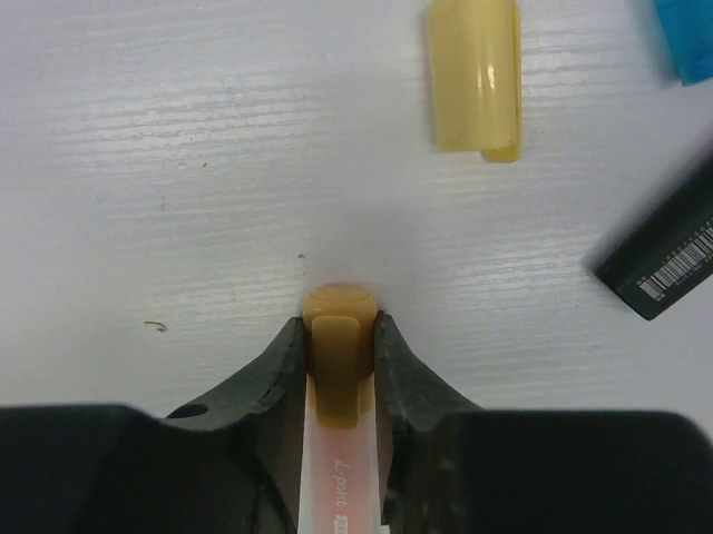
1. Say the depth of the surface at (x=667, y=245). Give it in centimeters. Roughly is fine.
Its depth is about 13 cm.
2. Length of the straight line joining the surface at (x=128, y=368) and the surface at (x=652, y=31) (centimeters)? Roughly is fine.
Estimated: 20 cm.
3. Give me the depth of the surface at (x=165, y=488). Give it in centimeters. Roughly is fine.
Approximately 4 cm.
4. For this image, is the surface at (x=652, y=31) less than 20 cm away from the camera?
Yes.
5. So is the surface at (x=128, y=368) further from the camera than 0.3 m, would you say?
No.
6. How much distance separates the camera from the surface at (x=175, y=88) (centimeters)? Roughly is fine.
I'd say 13 cm.
